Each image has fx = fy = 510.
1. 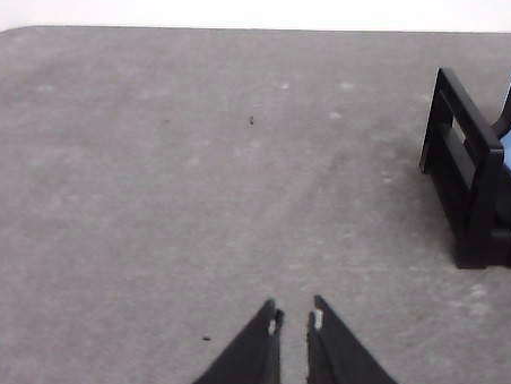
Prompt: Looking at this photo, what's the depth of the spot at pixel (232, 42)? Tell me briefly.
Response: 657 mm or so.

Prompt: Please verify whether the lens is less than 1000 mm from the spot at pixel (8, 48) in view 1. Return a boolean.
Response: True

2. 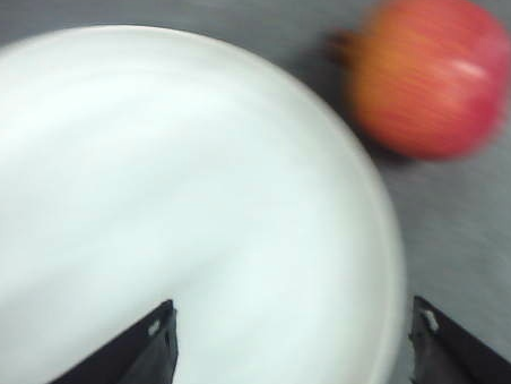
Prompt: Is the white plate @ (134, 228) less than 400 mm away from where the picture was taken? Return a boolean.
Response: True

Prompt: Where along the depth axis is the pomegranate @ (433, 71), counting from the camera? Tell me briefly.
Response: 216 mm.

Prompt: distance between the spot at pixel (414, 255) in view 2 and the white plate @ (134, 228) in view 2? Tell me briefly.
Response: About 140 mm.

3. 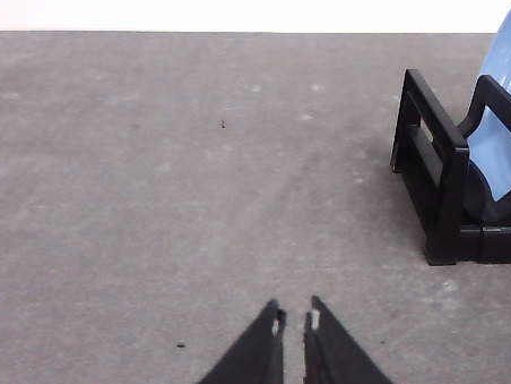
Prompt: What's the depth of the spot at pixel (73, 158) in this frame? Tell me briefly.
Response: About 423 mm from the camera.

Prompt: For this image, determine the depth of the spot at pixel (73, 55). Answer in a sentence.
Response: I'd estimate 631 mm.

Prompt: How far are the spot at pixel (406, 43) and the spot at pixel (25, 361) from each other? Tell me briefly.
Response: Estimated: 574 mm.

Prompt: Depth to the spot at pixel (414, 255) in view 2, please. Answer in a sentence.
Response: It's roughly 262 mm from the lens.

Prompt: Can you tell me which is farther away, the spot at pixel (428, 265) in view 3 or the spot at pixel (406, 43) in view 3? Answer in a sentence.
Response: The spot at pixel (406, 43) in view 3 is deeper.

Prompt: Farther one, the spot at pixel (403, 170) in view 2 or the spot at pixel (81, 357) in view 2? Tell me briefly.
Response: Probably the spot at pixel (403, 170) in view 2.

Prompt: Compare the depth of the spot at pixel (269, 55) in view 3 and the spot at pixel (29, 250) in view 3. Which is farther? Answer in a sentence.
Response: The spot at pixel (269, 55) in view 3 is farther.

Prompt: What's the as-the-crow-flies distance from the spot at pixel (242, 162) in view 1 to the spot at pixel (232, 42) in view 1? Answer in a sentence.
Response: I'd say 300 mm.

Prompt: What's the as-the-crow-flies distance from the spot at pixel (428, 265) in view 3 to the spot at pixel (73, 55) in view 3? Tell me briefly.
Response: Roughly 501 mm.

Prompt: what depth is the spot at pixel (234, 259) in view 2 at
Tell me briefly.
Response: Somewhere near 238 mm.

